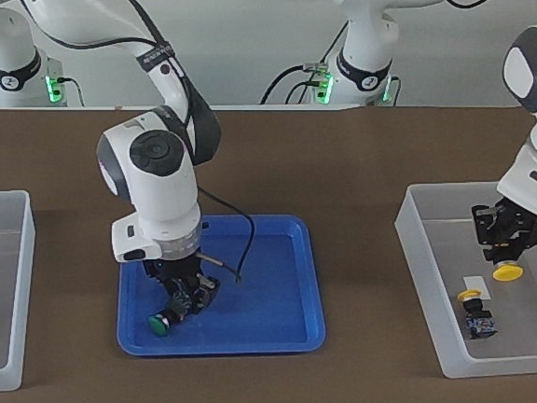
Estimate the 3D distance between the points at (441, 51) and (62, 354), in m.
1.662
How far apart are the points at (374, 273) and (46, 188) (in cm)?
63.3
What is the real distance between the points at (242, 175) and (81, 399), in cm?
52.4
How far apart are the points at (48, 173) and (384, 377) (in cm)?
71.8
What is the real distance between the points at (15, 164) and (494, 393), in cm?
94.3
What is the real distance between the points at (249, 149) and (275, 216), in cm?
19.1
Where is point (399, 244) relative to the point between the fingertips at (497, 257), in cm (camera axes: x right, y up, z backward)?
-7.9, 1.0, -18.7
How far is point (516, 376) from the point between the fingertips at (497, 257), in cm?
20.8
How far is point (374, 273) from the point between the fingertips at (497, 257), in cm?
21.4
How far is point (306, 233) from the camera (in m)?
1.035
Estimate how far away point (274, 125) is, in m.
1.226
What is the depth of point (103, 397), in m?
0.874
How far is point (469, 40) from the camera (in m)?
1.914
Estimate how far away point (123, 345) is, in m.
0.906
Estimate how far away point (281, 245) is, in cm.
104.3
